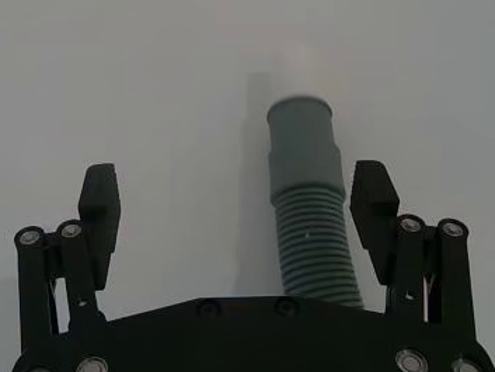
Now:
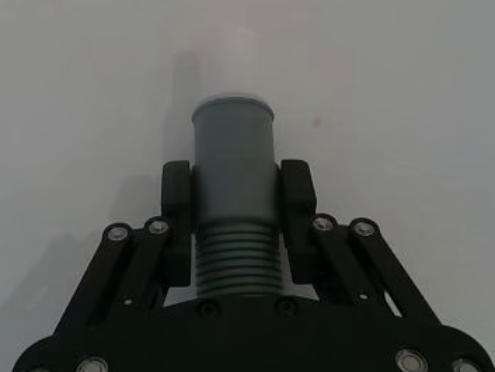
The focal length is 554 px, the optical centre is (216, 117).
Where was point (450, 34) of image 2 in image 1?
[421, 47]
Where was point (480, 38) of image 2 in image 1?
[445, 48]
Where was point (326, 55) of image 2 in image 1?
[321, 72]
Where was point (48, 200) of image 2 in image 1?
hidden
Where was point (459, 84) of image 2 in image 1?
[430, 85]
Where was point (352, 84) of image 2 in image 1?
[344, 93]
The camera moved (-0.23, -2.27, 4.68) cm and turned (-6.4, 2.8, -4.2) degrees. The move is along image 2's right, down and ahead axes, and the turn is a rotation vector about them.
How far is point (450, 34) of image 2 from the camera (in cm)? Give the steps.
Same point in image 1: (421, 47)
Lens distortion: small
Without the rotation = (421, 47) rotated by (6.4, -2.8, 4.2) degrees = (401, -1)
Disparity in x = 401 − 450 = -49 px
Pixels from centre = 401 − 216 = 185 px
Depth = (focal length × move right − pixels from centre × move ahead) / disparity = (554 × (-0.23) − 185 × 4.68) / (-49) = (-127.42 − 865.8) / (-49) = -993.22 / (-49) = 20.3 cm
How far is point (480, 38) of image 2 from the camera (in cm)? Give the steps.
Same point in image 1: (445, 48)
Lens distortion: small
Without the rotation = (445, 48) rotated by (6.4, -2.8, 4.2) degrees = (424, 2)
Disparity in x = 424 − 480 = -56 px
Pixels from centre = 424 − 216 = 208 px
Depth = (focal length × move right − pixels from centre × move ahead) / disparity = (554 × (-0.23) − 208 × 4.68) / (-56) = (-127.42 − 973.44) / (-56) = -1100.86 / (-56) = 19.7 cm
